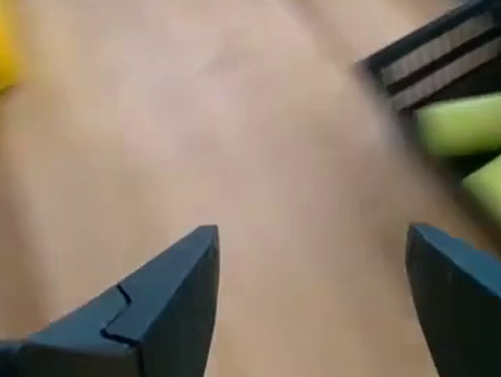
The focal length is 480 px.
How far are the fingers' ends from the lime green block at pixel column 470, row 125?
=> 167 mm
